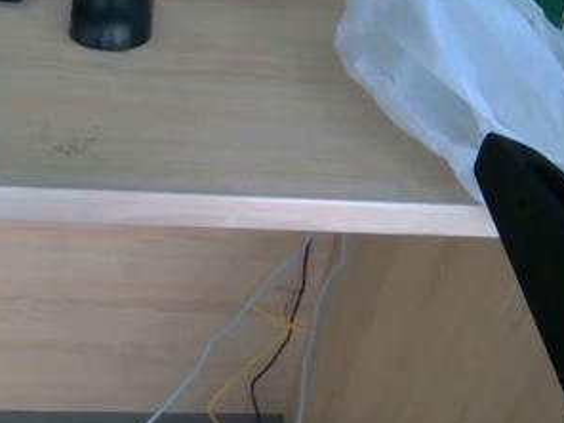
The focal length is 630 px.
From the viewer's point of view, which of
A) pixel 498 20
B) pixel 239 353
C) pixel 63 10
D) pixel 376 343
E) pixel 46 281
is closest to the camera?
pixel 498 20

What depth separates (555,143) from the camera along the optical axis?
0.260 meters

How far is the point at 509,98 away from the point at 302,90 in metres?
0.121

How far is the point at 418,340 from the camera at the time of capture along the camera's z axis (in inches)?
26.35

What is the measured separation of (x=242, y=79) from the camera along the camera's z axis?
0.355 m

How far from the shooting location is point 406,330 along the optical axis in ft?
2.269

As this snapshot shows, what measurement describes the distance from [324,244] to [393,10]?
0.619 meters

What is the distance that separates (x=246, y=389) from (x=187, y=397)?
110 millimetres

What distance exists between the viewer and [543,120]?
0.855ft

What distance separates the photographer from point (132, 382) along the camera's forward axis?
1091mm

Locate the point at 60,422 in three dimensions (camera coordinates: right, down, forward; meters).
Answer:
(-0.401, 0.382, 1.091)

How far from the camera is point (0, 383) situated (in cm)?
106.0

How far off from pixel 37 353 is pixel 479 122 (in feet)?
3.075

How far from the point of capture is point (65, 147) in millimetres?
277

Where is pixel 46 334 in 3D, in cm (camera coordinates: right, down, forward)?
(-38.7, 20.3, 98.5)

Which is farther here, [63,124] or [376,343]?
[376,343]

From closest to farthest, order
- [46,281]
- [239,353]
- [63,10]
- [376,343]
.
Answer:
[63,10], [376,343], [46,281], [239,353]

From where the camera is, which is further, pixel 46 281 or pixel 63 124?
pixel 46 281

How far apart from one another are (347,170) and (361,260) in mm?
524

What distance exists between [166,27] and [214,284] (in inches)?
23.84

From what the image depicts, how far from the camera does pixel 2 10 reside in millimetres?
378

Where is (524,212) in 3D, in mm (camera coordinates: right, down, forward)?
(44, 0, 120)
